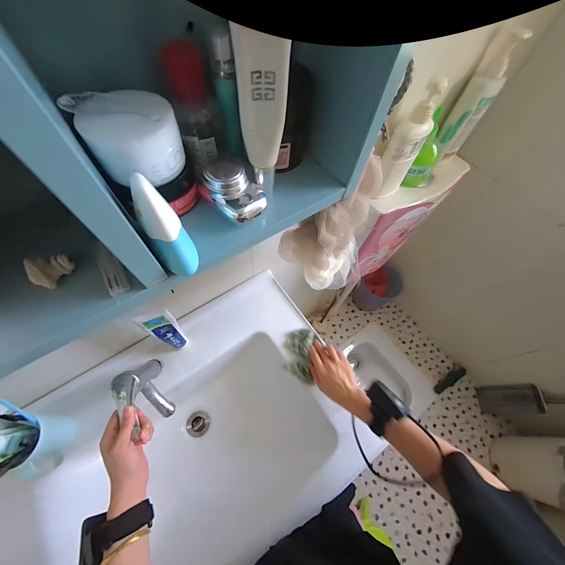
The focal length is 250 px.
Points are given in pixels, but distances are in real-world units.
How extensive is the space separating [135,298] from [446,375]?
1.622 metres

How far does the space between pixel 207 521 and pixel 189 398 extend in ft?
0.840

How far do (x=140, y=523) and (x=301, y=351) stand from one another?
1.244 ft

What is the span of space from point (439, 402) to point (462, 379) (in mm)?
210

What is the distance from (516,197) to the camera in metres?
0.903

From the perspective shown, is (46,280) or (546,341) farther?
(546,341)

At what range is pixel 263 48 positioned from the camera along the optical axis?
0.508ft

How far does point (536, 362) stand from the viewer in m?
1.133

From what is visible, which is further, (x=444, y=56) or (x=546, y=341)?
(x=546, y=341)

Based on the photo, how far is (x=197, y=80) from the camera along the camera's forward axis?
0.664 feet

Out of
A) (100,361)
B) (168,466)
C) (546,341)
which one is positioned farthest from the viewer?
(546,341)

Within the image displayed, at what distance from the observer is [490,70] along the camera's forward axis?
20.85 inches

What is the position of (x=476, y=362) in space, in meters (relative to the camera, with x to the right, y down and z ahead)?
(1.112, 0.458, 1.418)

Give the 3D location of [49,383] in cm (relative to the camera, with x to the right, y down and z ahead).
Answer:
(-44.3, 19.3, 47.2)

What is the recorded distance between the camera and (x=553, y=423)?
1.040 m

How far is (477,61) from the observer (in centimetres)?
52.2

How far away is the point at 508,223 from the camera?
964 mm

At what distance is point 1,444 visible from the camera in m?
0.379

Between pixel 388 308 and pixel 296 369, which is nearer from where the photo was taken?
pixel 296 369

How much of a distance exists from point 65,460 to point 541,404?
1636mm

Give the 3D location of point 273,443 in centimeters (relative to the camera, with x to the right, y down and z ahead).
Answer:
(-2.3, 39.6, 60.9)

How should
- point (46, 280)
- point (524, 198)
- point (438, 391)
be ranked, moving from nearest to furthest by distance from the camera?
point (46, 280) < point (524, 198) < point (438, 391)

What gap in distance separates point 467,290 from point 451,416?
664 mm
